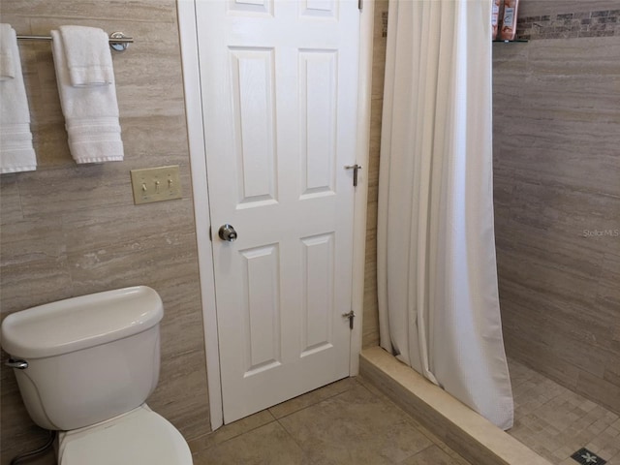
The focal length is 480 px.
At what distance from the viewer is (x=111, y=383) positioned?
1.48m

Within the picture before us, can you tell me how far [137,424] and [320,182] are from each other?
3.70ft

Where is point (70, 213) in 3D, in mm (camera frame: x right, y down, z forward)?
(-756, -60, 1525)

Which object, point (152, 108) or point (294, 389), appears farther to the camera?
point (294, 389)

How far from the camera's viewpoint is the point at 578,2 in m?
1.99

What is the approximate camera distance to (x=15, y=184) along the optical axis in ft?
4.67

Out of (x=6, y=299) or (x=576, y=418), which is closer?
(x=6, y=299)

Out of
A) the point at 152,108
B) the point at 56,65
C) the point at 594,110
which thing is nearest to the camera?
the point at 56,65

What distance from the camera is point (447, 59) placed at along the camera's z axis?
1.79 m

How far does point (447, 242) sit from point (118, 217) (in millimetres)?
1212

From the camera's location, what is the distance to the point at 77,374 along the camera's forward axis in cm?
141

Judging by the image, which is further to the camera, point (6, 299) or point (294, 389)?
point (294, 389)

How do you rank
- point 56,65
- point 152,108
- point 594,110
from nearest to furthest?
point 56,65
point 152,108
point 594,110

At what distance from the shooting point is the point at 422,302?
82.0 inches

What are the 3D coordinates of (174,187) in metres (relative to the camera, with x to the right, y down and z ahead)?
(-0.47, -0.16, 1.68)

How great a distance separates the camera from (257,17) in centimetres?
170

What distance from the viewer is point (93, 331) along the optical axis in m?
1.42

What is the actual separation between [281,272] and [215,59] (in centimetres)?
88

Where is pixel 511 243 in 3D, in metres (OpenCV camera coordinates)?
(1.02, 0.06, 2.45)

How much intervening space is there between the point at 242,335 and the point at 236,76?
1.03 meters

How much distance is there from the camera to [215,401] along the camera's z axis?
201 cm

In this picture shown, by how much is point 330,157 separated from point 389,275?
2.06ft

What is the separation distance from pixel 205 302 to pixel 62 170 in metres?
0.70
